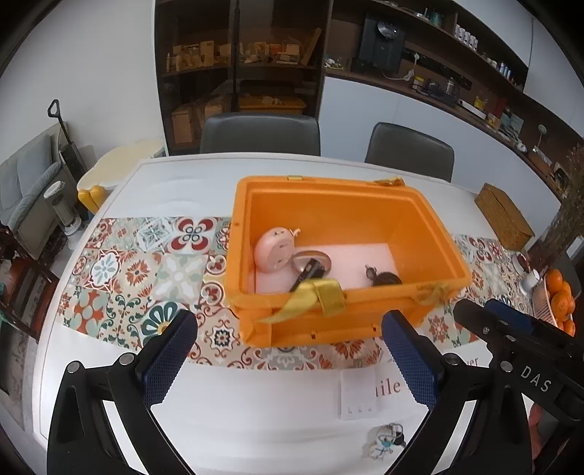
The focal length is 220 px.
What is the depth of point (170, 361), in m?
0.077
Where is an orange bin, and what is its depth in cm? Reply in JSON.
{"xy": [347, 213], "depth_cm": 34.4}
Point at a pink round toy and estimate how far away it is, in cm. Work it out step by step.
Position in the image: (274, 248)
Endpoints: (268, 272), (280, 227)
Size in the image = √((280 - 268)² + (272 - 227)²) = 47 px
Actual size ≈ 7.0 cm
Distance from the camera = focal length × actual size / size in the image = 220 × 7.0 / 47 = 32.8 cm
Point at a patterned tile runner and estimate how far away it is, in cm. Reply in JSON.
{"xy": [138, 269], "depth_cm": 34.9}
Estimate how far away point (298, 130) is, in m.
0.622
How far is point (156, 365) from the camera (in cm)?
6.6
